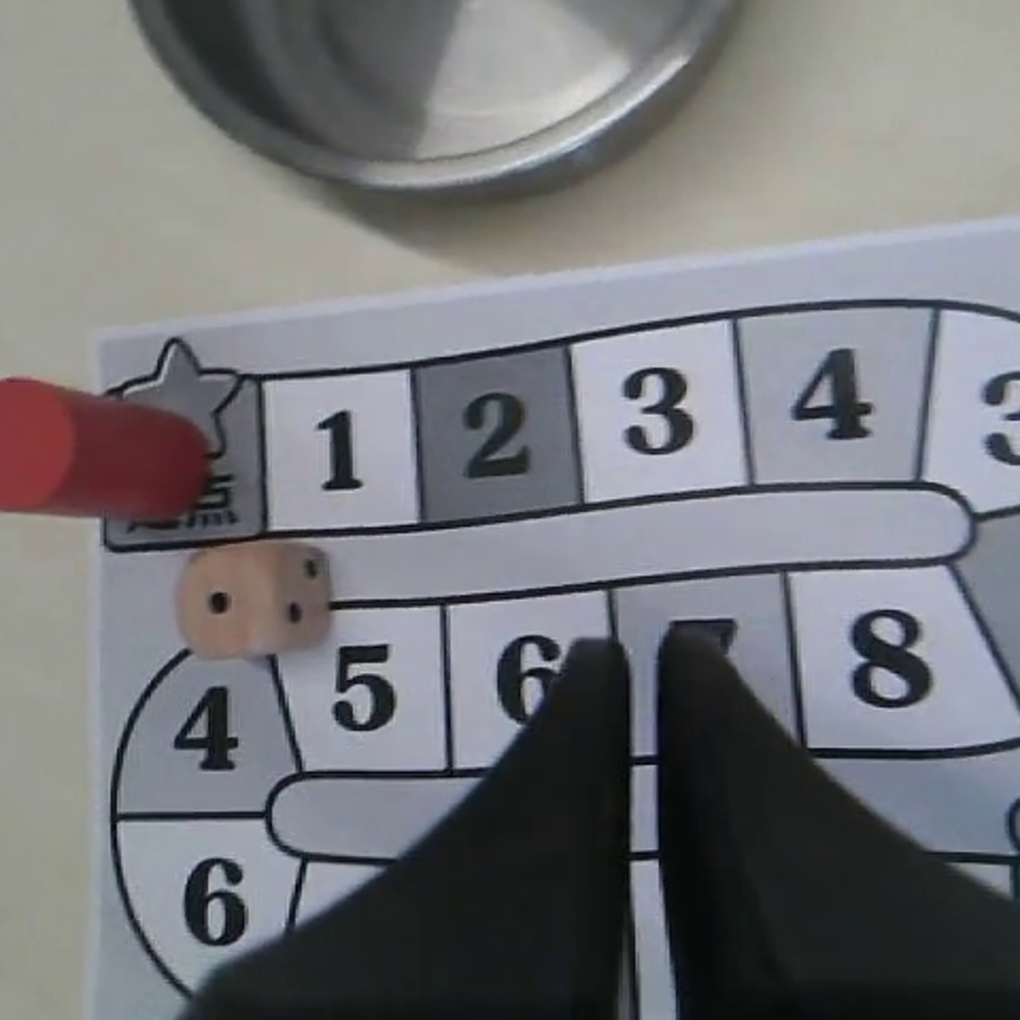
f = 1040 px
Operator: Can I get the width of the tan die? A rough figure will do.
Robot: 38mm.
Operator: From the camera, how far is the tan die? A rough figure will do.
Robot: 265mm.
